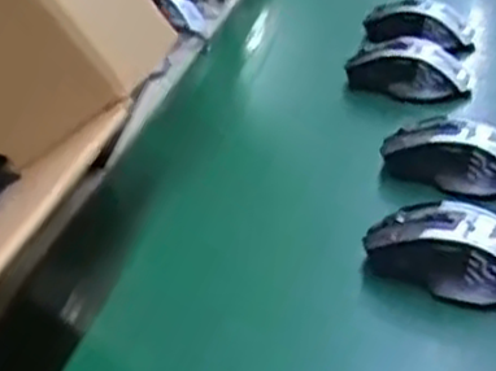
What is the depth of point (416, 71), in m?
0.822
